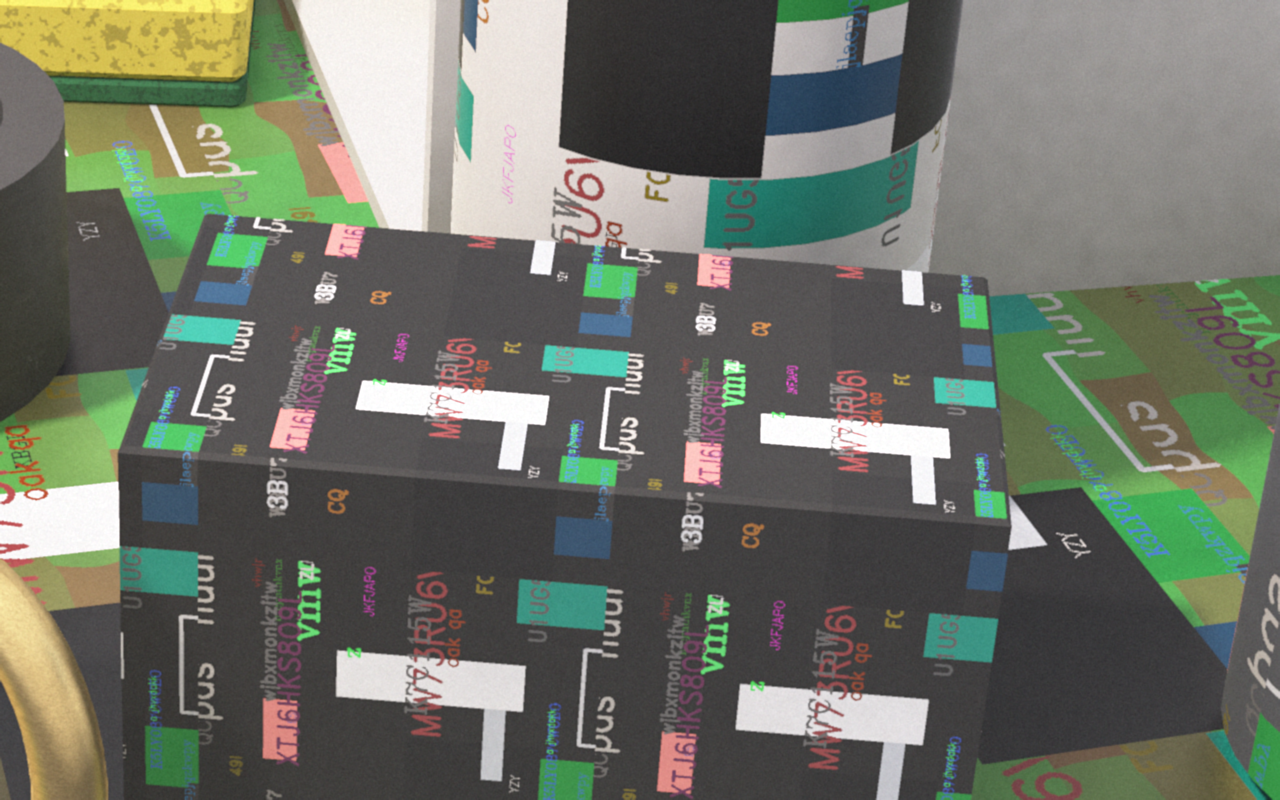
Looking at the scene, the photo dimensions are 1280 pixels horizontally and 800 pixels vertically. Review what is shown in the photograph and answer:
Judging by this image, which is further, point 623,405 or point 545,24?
point 545,24

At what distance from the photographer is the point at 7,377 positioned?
600 millimetres

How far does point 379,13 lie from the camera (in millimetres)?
764

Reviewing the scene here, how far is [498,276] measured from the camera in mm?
501

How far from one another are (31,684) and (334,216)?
285 mm

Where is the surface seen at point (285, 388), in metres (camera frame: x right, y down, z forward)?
(-0.052, -0.002, 0.467)

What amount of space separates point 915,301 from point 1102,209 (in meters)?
0.17

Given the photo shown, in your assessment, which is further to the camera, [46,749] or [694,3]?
[694,3]

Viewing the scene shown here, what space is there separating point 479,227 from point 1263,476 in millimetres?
164

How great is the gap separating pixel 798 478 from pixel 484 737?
0.204 feet

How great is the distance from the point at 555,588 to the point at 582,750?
0.03 metres

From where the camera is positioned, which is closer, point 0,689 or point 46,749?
point 46,749

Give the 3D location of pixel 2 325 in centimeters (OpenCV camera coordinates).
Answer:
(-11.8, -1.4, 59.3)

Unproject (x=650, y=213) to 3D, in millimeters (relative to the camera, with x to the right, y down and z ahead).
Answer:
(2, -31, 538)

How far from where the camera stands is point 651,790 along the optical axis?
47.6cm

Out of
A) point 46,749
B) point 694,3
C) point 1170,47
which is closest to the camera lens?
point 46,749

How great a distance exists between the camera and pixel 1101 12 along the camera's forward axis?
644 millimetres

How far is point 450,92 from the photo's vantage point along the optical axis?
0.61m

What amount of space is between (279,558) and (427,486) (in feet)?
0.08

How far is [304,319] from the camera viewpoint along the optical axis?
1.593ft

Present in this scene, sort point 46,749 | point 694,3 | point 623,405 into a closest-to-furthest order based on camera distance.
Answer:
point 46,749 → point 623,405 → point 694,3

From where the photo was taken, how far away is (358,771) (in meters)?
0.48

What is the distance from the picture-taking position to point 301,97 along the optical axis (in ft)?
2.40
